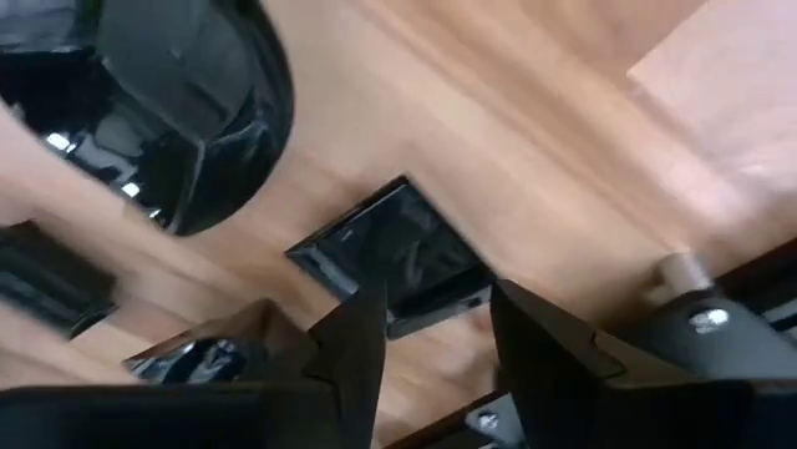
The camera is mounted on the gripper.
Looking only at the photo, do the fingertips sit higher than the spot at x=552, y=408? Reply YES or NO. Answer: YES.
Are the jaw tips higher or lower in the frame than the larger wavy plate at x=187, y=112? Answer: The jaw tips are lower in the frame.
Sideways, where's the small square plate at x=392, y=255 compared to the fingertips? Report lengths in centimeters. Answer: I'd say 1.5cm left.
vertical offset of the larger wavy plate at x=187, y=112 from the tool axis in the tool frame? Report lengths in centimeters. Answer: Go 4.6cm up.
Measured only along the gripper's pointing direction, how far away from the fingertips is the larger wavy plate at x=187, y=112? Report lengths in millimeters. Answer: Roughly 14mm.
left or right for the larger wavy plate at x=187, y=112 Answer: Should be left.
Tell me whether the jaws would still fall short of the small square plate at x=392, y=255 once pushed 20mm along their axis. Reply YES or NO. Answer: YES.
